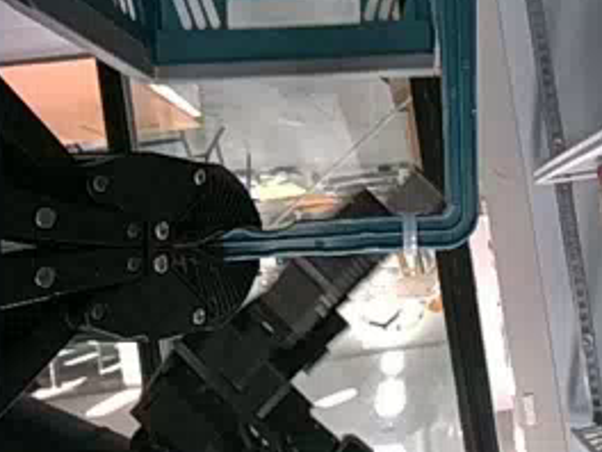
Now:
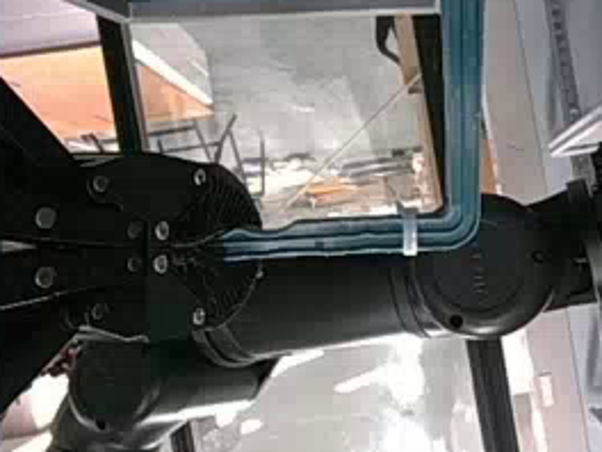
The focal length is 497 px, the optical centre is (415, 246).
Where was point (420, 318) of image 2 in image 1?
moved
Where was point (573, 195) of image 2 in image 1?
moved
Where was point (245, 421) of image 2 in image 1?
hidden
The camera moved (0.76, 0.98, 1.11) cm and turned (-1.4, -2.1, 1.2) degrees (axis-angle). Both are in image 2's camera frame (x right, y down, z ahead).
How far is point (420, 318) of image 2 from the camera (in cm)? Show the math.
Match in image 1: it moved, so can't triangulate
Depth by eye ≈ 25.2 cm
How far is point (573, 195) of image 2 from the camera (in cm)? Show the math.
Match in image 1: it moved, so can't triangulate
Depth by eye ≈ 25.7 cm
